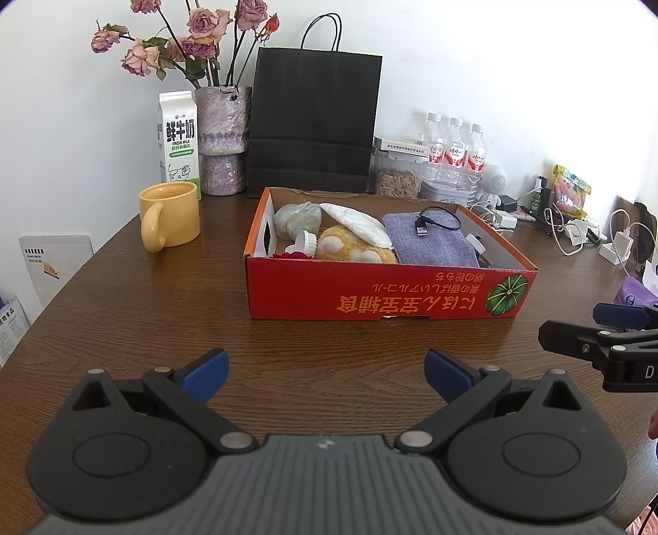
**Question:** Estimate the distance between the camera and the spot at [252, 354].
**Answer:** about 25.9 centimetres

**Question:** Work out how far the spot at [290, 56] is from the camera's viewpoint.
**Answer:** about 49.4 centimetres

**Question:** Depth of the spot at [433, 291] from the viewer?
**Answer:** about 29.6 centimetres

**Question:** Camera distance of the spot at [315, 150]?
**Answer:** about 58.9 centimetres

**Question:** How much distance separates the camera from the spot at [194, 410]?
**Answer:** about 6.9 centimetres

